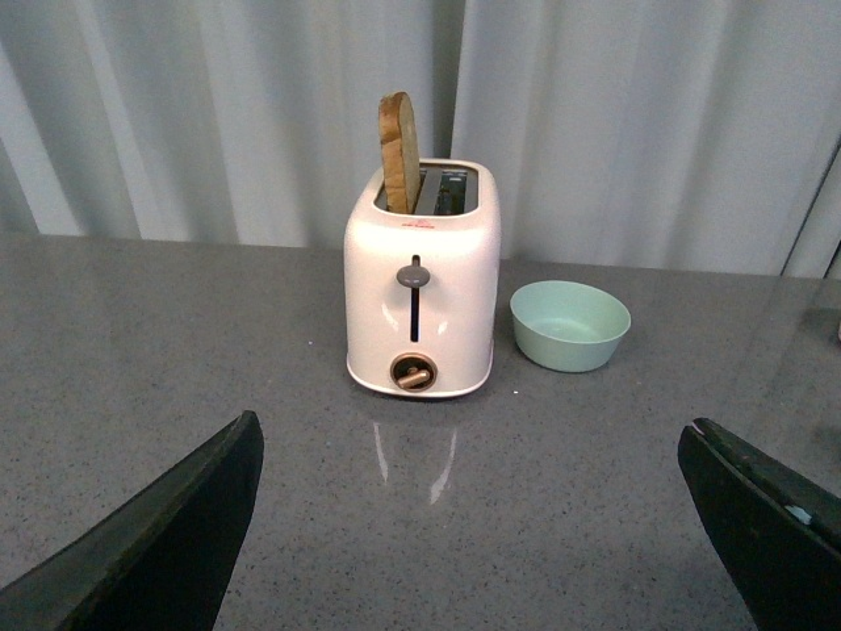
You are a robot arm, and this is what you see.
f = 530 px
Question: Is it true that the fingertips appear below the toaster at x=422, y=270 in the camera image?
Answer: Yes.

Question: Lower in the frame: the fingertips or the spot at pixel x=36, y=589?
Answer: The spot at pixel x=36, y=589.

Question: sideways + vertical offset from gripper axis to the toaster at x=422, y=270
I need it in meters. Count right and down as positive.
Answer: -0.007, 0.087

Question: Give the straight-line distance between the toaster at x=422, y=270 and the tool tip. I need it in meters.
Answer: 0.284

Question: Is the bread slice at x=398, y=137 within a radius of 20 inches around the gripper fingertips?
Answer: Yes.

